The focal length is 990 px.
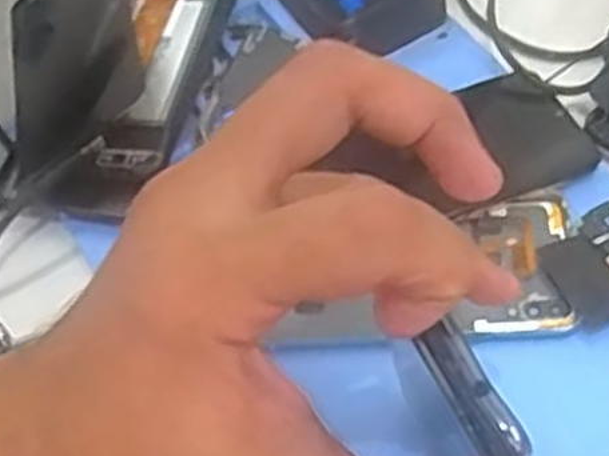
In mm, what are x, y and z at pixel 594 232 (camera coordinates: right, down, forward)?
(129, 2, 430)

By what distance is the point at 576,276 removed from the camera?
1.362 ft

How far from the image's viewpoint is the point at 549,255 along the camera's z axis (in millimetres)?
421

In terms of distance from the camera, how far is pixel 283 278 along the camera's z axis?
20.5 cm

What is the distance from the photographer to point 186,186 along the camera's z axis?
0.229 metres

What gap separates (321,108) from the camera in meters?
0.234

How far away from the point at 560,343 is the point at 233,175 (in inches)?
8.63

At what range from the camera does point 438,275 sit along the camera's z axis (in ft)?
0.685

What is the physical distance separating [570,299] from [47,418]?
0.247 metres

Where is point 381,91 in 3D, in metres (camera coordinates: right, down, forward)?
(0.018, -0.032, 0.236)

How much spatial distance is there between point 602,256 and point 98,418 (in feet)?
0.868

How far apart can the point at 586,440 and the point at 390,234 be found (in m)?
0.213

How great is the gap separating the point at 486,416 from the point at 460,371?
0.040ft

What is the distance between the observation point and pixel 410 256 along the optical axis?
0.670 ft

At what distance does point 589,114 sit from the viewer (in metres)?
0.468

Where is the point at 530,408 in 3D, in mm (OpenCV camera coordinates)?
(90, 72, 384)

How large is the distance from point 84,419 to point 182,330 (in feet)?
0.121

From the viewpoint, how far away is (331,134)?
238 millimetres
